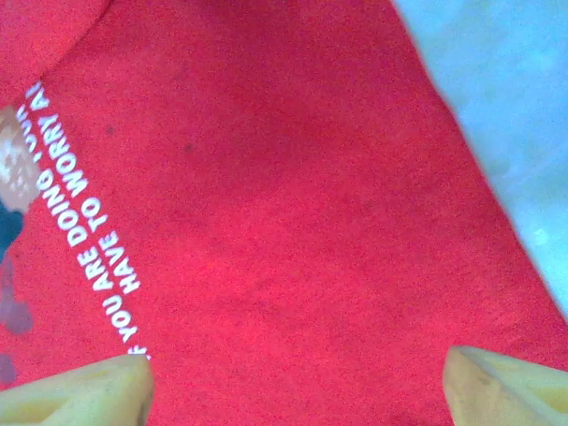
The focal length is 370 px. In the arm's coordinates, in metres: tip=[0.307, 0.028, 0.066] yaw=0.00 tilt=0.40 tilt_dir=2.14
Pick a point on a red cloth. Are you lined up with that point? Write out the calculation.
Red cloth: pixel (312, 228)
Going straight down, the gripper lands at: (325, 305)
Gap right in the image ≈ -0.004 m
Gap up in the image ≈ 0.030 m
Image right, in the arm's axes = (cos(yaw), sin(yaw)) = (cos(0.00), sin(0.00)) = (1.000, 0.000)
Image up, in the arm's axes = (-sin(yaw), cos(yaw)) = (0.000, 1.000)
Move = gap right × image right + gap up × image up = -0.004 × (1.000, 0.000) + 0.030 × (0.000, 1.000) = (-0.004, 0.030) m
Goal = tip + move = (0.307, 0.028) + (-0.004, 0.030) = (0.303, 0.058) m
Distance to move = √((-0.004)² + 0.030²) = 0.030 m
Lined up (within 0.02 m)? 0.030 ≥ 0.02, so no
